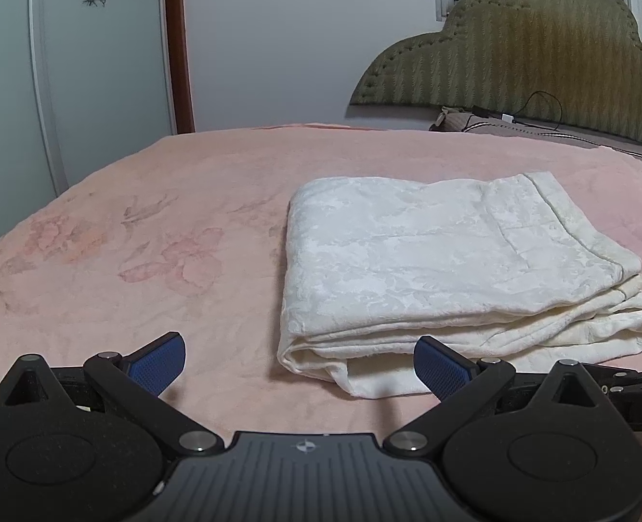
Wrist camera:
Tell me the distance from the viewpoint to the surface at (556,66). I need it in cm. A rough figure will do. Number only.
113
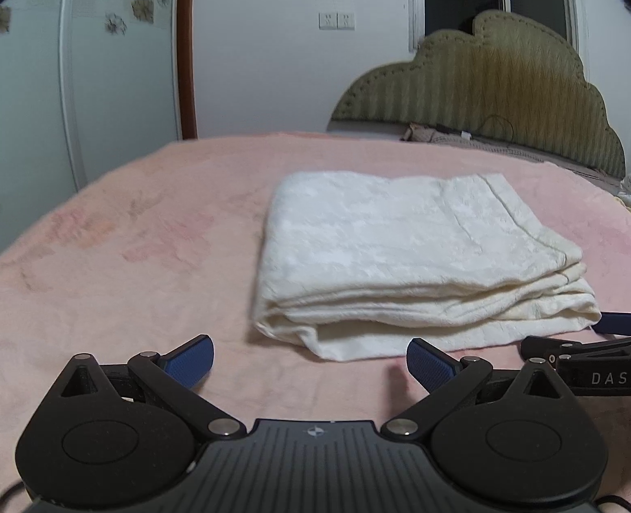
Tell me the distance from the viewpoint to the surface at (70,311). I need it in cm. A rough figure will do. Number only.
17
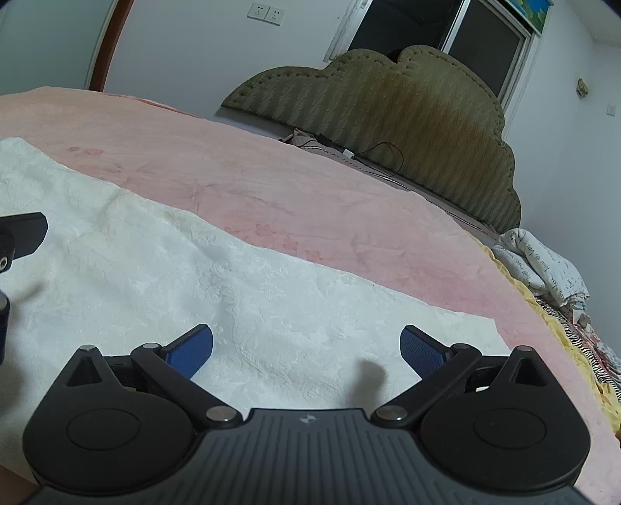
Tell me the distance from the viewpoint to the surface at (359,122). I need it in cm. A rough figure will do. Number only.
126
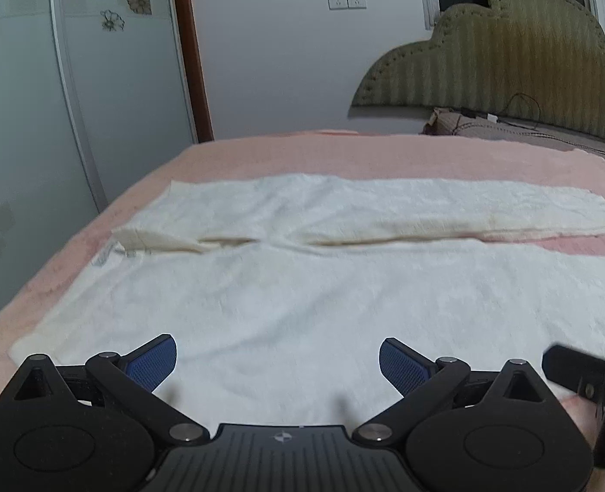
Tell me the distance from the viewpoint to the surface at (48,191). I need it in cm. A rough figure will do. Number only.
62
